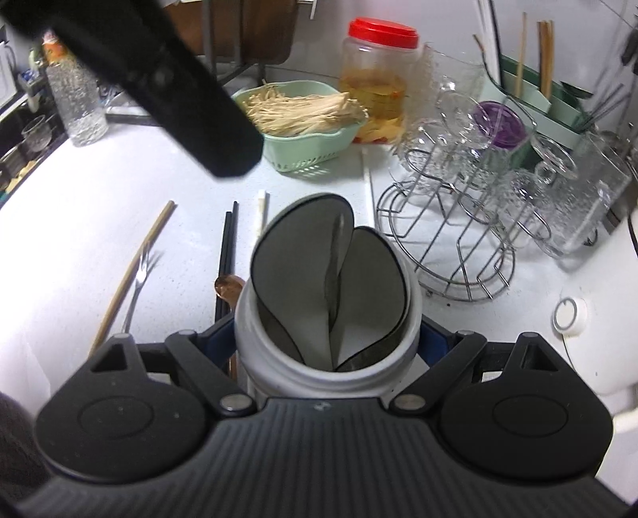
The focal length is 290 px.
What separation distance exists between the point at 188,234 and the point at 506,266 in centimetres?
33.0

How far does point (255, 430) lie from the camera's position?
0.151 ft

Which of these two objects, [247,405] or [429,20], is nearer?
[247,405]

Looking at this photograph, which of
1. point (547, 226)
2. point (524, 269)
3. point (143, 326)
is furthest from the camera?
point (524, 269)

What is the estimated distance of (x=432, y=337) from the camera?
0.319 feet

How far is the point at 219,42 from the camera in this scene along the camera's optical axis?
12.99 inches

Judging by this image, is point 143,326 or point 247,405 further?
point 143,326

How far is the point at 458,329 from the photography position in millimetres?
231

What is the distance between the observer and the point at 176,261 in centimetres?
24.3

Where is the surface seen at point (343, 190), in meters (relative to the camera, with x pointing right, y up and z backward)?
(0.022, 0.059, -0.318)

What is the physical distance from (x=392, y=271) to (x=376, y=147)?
314mm

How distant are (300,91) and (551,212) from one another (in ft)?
1.10

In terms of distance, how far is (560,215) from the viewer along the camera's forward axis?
234mm

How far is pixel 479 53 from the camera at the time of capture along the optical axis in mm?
311

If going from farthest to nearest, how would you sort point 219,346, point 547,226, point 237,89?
point 237,89 → point 547,226 → point 219,346

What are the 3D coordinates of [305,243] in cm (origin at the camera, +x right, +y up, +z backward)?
(-0.6, 0.1, -10.3)

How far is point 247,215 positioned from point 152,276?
11.0 centimetres

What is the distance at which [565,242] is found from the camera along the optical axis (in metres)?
0.24

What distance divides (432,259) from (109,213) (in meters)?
0.35

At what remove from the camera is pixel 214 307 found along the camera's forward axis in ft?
0.73

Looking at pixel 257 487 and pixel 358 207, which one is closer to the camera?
pixel 257 487

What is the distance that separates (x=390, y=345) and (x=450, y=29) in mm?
423

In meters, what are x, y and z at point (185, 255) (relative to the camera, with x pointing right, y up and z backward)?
(-0.125, -0.010, -0.247)
